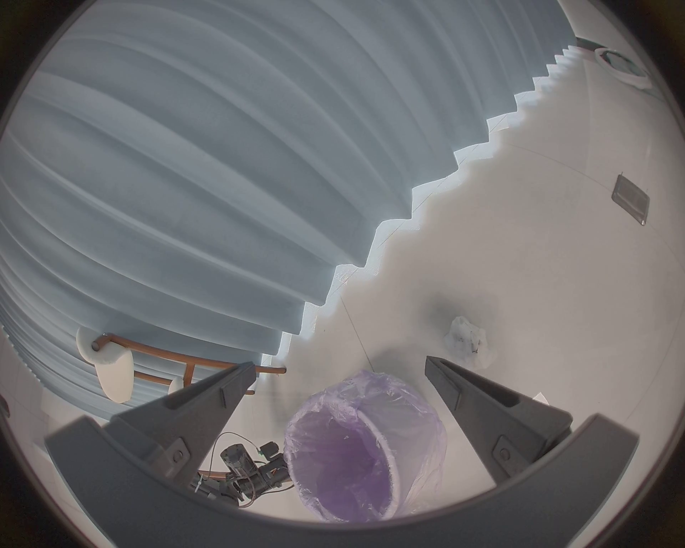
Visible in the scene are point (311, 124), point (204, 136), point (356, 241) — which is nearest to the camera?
point (204, 136)

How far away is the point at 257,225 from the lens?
0.482m

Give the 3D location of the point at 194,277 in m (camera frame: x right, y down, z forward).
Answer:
(-0.446, 0.010, 0.465)

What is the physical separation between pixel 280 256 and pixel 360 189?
0.303 m

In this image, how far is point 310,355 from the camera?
2.145 feet

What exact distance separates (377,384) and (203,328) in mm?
661

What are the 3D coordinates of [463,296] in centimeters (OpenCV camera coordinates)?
(27.8, 5.0, 37.3)

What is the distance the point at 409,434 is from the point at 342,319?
17.94 inches

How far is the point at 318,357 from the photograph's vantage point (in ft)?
2.041

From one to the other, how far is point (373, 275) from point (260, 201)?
0.393 meters

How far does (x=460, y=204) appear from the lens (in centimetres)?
44.9

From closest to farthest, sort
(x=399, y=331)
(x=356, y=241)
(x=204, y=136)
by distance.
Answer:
(x=204, y=136)
(x=399, y=331)
(x=356, y=241)

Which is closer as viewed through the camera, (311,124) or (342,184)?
(311,124)

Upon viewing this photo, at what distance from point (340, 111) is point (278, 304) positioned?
2.018ft

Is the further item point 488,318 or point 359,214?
point 359,214

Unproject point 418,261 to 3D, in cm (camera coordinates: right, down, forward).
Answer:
(21.3, -3.7, 49.1)

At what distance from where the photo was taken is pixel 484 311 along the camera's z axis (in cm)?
32.9

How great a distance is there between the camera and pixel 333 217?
0.490m

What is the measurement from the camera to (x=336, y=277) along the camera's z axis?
705 millimetres

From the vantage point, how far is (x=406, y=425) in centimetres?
17.3

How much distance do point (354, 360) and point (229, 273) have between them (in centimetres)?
48.1

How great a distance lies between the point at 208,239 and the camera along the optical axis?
0.395 metres

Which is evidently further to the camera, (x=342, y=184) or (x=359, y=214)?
(x=359, y=214)
